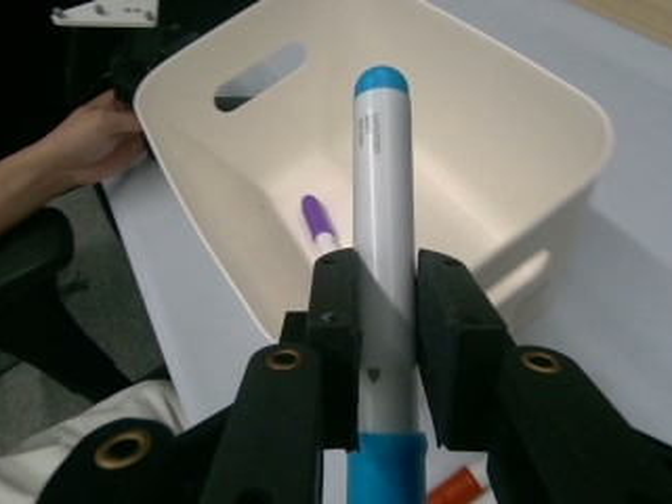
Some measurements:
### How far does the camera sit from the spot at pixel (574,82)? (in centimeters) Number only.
39.3

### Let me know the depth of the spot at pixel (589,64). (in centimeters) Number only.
39.4

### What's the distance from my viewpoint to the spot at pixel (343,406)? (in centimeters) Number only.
7.2

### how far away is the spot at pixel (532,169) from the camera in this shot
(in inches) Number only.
10.6

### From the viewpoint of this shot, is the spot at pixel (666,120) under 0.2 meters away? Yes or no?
no

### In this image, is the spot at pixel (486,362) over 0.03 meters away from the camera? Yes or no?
yes

